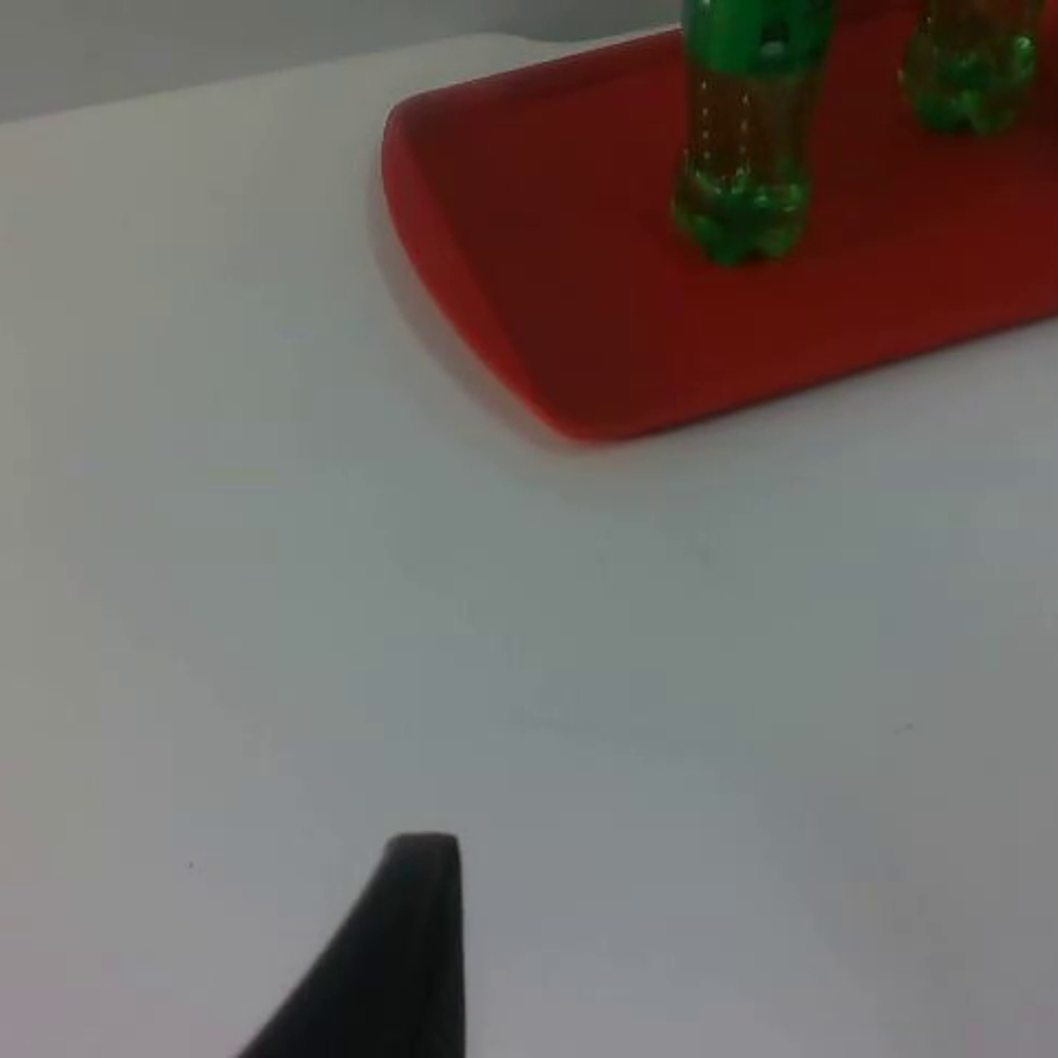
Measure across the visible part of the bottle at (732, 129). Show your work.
Physical size ≈ 4.9 cm
Opposite edges: (688, 126), (807, 134)
Size in pixels = √((807 − 688)² + (134 − 126)²) = 119 px
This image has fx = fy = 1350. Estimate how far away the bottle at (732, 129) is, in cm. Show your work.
Distance from the camera = focal length × physical size / size in pixels = 1350 × 4.9 / 119 = 55.6 cm
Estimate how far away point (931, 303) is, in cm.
58.1
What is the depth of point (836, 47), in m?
0.711
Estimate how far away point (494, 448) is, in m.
0.544
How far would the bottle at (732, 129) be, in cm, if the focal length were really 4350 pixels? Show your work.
Distance from the camera = focal length × physical size / size in pixels = 4350 × 4.9 / 119 = 179.1 cm
